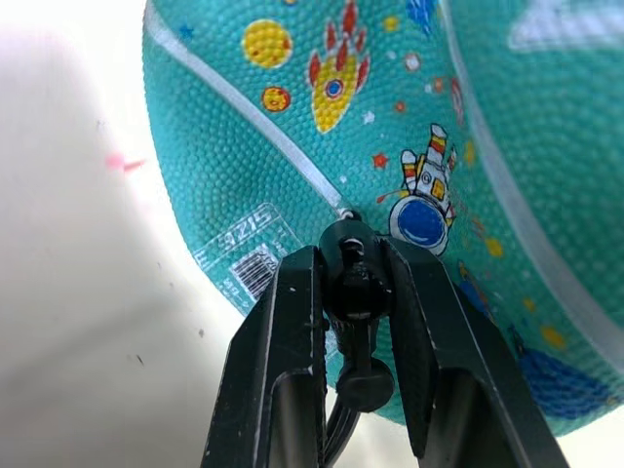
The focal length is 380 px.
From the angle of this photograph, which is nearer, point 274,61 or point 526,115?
point 526,115

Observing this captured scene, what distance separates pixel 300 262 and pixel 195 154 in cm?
4.5

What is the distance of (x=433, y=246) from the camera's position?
0.106m

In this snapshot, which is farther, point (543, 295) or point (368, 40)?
point (368, 40)

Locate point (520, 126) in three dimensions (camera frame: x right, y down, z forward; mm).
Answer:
(34, -17, 63)

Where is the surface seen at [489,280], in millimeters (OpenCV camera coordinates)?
(36, 10, 78)

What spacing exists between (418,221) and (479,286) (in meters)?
0.029

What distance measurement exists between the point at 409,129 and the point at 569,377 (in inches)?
2.66

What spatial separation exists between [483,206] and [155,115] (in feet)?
0.280

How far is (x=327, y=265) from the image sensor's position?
0.303ft

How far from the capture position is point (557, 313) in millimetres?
66

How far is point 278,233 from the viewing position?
0.117 metres

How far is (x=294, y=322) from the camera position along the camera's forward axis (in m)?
0.067

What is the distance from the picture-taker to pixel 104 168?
19.6 centimetres

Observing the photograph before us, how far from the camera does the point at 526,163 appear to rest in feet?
0.207

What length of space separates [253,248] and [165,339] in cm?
9.3

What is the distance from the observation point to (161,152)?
0.355ft

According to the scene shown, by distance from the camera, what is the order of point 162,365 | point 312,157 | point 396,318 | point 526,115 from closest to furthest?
point 526,115 → point 396,318 → point 312,157 → point 162,365

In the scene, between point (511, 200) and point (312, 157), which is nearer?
point (511, 200)

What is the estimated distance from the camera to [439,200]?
0.103 metres

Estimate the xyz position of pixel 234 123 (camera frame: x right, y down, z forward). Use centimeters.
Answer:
(-2.2, -2.9, 10.3)

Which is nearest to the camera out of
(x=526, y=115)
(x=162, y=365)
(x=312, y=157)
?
(x=526, y=115)
